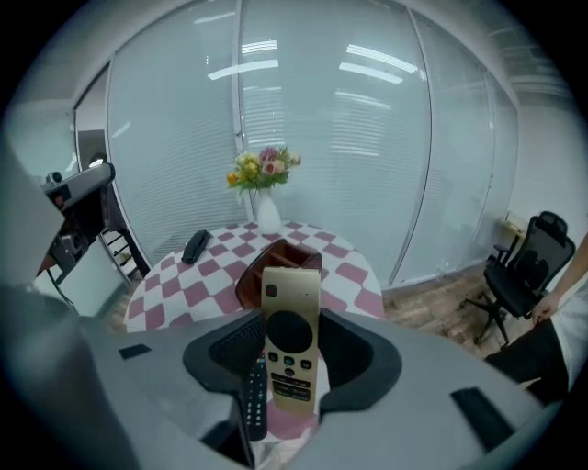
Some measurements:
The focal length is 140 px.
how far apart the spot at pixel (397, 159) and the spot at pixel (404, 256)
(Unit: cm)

The spot at pixel (404, 256) lies at a distance from the spot at pixel (397, 159) of about 71.6 cm.

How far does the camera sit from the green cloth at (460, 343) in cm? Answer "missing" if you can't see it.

missing

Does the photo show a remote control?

Yes.

